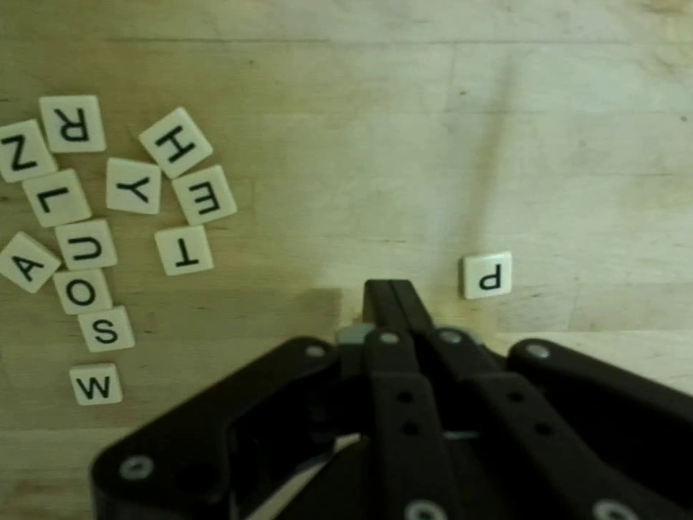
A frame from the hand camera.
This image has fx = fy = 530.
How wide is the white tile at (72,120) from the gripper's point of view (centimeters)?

1.9 cm.

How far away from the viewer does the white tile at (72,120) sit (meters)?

0.178 m.

